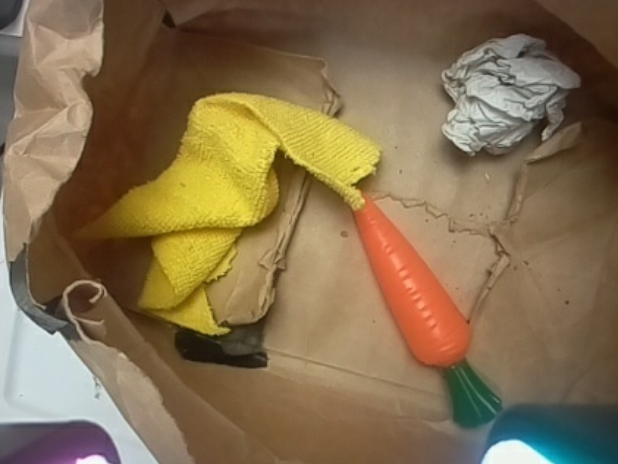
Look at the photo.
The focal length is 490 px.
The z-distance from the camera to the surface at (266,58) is 267 mm.
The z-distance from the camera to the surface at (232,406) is 221 mm.
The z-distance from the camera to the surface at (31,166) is 149 mm.
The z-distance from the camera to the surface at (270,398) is 238 mm.
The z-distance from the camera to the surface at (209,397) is 218 mm.
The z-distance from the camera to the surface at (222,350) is 251 mm.
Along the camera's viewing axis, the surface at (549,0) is 195 mm out.
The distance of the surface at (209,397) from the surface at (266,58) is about 179 mm.
